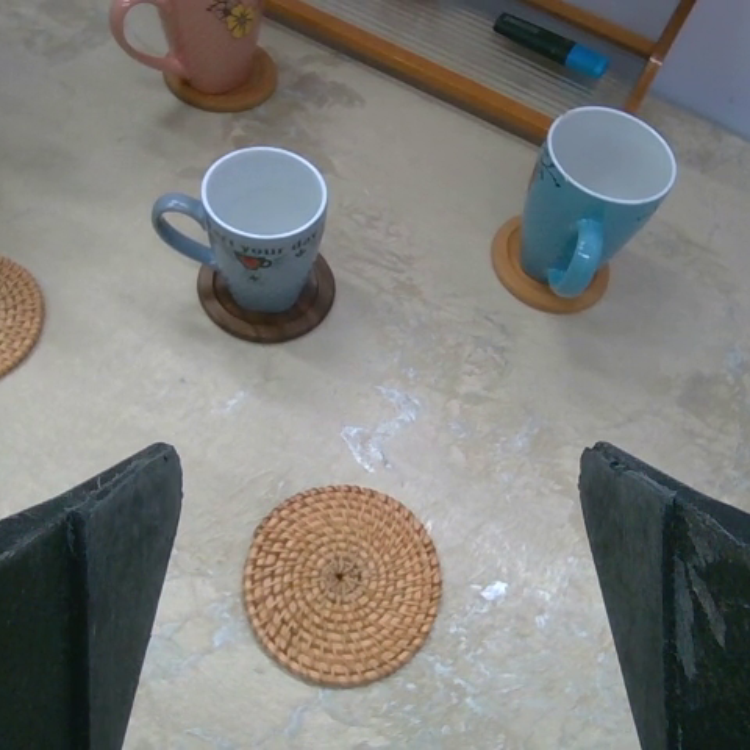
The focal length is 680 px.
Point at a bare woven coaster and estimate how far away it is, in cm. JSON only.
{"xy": [339, 578], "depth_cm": 36.6}
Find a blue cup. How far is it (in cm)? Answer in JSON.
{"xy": [566, 249], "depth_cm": 43.1}
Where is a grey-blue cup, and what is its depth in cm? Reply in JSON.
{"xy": [261, 203], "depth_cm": 39.8}
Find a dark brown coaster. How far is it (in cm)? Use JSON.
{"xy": [257, 327], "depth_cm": 43.1}
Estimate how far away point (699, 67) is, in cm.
61.6
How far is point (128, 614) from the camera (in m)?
0.12
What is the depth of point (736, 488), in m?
0.44
